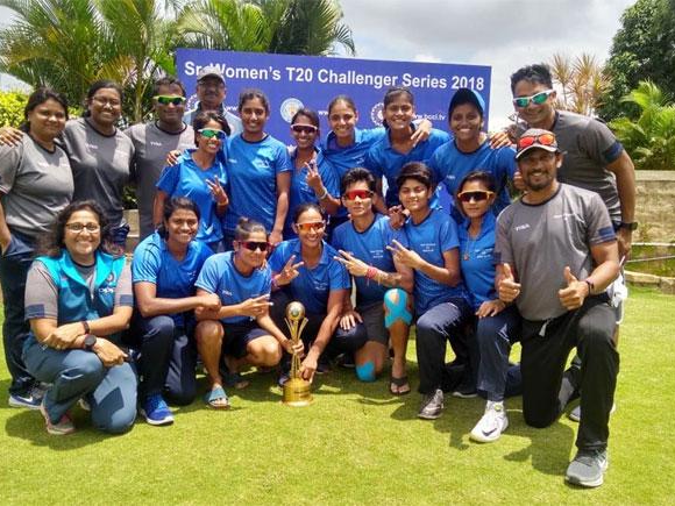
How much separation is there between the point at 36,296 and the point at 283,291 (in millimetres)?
1877

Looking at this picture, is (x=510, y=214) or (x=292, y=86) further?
(x=292, y=86)

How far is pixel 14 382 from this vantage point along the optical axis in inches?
164

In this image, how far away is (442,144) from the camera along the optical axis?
4.85 metres

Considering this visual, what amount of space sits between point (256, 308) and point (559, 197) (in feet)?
7.04

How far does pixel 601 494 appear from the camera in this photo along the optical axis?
291cm

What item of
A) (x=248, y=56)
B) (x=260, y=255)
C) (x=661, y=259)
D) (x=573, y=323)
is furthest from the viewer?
(x=661, y=259)

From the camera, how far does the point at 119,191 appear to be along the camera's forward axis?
4716mm

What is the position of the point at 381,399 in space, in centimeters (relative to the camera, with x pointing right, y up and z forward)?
(32, -107, 431)

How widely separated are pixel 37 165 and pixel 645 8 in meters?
21.4

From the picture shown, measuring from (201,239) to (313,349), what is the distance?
1250mm

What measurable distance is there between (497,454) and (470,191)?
173cm

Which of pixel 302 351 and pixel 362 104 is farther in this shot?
pixel 362 104

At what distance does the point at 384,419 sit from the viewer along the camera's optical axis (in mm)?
3898

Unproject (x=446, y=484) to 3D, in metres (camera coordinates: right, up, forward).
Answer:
(0.55, -1.18, 3.00)

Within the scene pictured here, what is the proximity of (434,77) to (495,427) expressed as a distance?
4818 mm

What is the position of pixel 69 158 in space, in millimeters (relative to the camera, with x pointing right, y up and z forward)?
(-2037, 716, 4429)

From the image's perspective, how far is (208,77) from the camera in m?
5.45

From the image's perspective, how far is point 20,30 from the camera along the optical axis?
10.5m

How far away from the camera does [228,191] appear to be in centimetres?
491

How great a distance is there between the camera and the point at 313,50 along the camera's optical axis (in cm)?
1388

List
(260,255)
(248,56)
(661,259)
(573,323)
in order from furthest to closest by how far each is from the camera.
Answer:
(661,259) → (248,56) → (260,255) → (573,323)

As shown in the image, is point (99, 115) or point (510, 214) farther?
point (99, 115)
